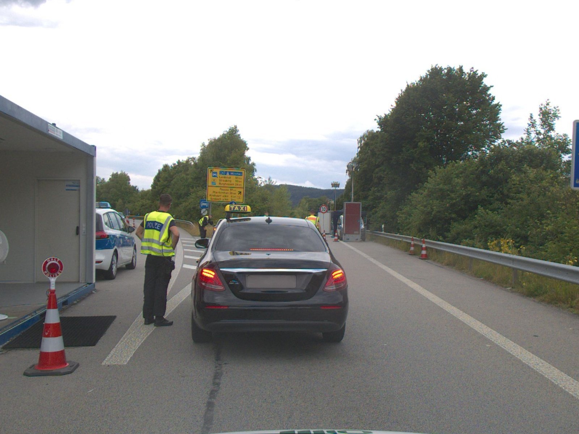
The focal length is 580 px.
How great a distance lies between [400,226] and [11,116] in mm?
31815

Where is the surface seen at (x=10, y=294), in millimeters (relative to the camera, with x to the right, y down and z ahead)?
(-4827, 1272, 10164)

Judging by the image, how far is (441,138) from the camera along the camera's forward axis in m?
40.3

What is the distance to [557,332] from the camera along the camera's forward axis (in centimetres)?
796

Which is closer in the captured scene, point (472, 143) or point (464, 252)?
point (464, 252)

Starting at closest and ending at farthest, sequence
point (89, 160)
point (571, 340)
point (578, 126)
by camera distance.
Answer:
point (571, 340) → point (89, 160) → point (578, 126)

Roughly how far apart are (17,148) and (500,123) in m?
36.3

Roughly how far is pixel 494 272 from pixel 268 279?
1048cm

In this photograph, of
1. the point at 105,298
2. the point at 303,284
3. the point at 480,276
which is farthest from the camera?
the point at 480,276

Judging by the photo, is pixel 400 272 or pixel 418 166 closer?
pixel 400 272

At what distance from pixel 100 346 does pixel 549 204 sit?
55.2 feet

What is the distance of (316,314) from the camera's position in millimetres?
6032

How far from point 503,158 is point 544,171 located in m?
1.65

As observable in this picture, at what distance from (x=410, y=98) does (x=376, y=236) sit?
394 inches

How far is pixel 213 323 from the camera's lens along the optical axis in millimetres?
6026

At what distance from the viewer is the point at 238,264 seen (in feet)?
20.2

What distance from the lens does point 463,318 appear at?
29.3 ft

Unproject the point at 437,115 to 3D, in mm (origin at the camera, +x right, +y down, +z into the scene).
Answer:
(10333, -6777, 40660)

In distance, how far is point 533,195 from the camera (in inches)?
746

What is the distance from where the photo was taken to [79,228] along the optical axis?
11904 millimetres

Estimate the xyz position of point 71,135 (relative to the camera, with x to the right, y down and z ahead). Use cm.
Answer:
(-371, -132, 1001)

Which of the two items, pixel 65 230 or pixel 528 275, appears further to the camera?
pixel 528 275

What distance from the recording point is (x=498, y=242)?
17.4m
